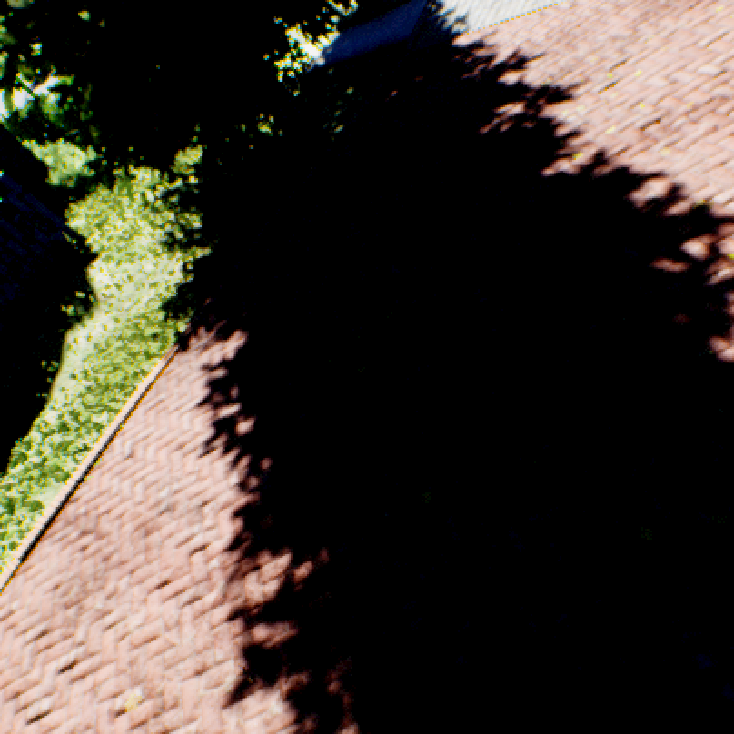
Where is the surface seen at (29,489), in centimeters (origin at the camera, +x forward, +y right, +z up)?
(755, -423, -162)

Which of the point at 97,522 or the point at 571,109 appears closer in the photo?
the point at 97,522

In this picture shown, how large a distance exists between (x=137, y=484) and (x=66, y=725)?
2.42 meters

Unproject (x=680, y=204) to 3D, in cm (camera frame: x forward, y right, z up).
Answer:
(495, 266, 132)

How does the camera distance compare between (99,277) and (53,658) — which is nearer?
(53,658)

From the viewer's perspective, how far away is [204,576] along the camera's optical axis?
487cm

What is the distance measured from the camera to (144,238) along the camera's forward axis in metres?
10.7

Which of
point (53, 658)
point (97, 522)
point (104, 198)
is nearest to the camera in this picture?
point (53, 658)

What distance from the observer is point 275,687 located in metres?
3.78

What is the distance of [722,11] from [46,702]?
31.8ft

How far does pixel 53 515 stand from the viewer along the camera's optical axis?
673 cm

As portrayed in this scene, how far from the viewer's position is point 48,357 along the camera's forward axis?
966 cm

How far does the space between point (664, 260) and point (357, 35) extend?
10.3 metres

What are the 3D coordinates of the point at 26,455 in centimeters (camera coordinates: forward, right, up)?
(828, -464, -130)

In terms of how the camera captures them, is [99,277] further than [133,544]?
Yes

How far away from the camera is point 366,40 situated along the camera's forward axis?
12377 mm

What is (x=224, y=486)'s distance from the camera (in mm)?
5547

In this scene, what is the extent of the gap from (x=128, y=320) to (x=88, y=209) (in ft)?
13.0

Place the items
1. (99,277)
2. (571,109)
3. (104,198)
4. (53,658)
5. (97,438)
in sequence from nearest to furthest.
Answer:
1. (53,658)
2. (571,109)
3. (97,438)
4. (99,277)
5. (104,198)

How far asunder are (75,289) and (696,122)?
921cm

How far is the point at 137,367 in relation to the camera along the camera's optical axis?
8.37 metres

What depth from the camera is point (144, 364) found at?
27.2 feet
